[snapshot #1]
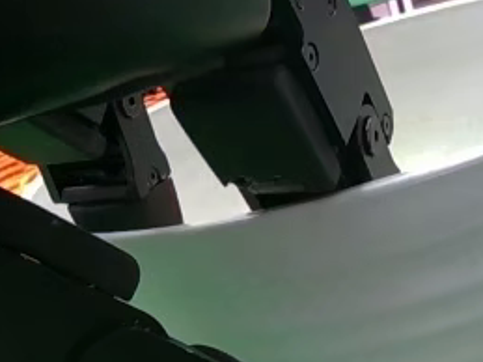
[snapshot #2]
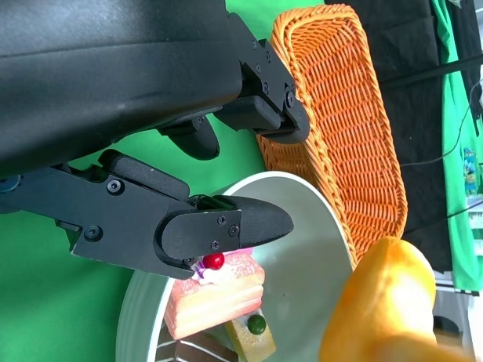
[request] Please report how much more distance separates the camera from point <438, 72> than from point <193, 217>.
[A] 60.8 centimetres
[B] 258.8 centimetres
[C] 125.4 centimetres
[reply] [A] 60.8 centimetres
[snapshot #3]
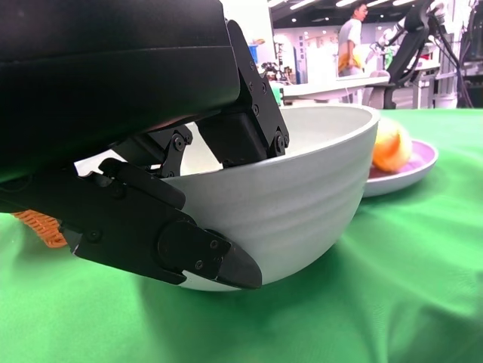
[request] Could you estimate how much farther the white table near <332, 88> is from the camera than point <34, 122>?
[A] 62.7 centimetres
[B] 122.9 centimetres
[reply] [B] 122.9 centimetres
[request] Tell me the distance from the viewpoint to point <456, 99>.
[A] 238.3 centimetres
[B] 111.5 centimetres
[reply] [A] 238.3 centimetres
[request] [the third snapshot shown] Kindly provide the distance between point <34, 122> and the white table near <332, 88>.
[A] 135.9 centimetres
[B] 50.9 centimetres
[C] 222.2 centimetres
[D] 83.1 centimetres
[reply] [A] 135.9 centimetres
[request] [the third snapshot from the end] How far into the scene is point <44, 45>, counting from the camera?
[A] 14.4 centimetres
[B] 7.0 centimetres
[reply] [B] 7.0 centimetres
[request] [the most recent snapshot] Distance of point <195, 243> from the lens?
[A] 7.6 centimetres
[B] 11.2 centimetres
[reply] [B] 11.2 centimetres
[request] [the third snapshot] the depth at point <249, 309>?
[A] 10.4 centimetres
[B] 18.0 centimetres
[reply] [B] 18.0 centimetres
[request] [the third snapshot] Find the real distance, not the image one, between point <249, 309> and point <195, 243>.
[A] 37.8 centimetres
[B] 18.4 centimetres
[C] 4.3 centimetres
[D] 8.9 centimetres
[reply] [D] 8.9 centimetres
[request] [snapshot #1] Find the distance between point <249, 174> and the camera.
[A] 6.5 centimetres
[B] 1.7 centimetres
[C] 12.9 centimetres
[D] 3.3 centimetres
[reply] [C] 12.9 centimetres
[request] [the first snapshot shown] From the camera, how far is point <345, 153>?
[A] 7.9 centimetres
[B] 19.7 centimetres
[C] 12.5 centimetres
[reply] [C] 12.5 centimetres
